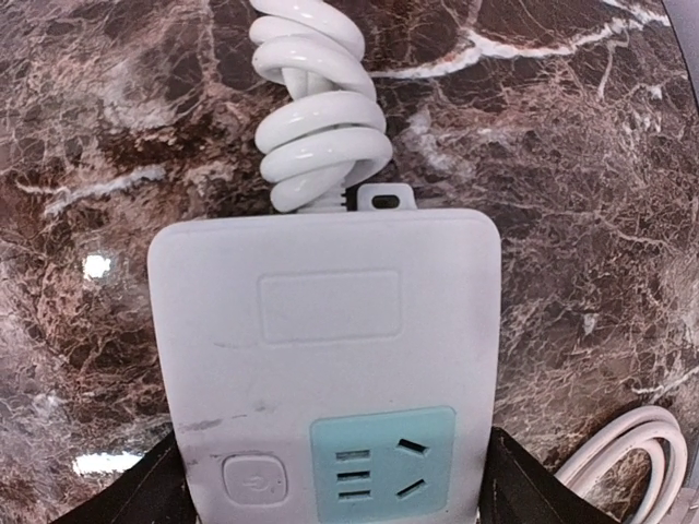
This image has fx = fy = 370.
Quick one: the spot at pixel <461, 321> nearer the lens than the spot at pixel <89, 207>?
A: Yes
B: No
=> A: Yes
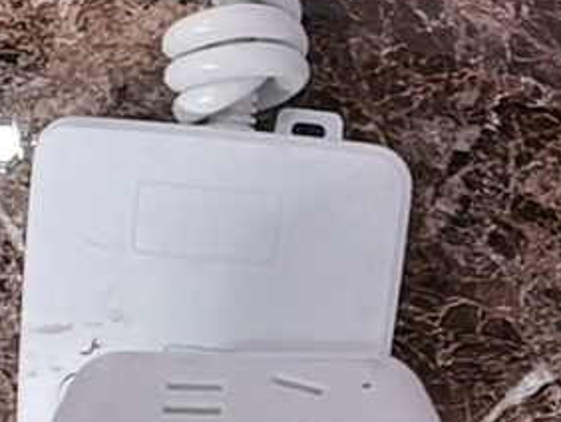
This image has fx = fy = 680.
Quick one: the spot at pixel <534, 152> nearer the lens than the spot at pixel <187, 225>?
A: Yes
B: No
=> B: No
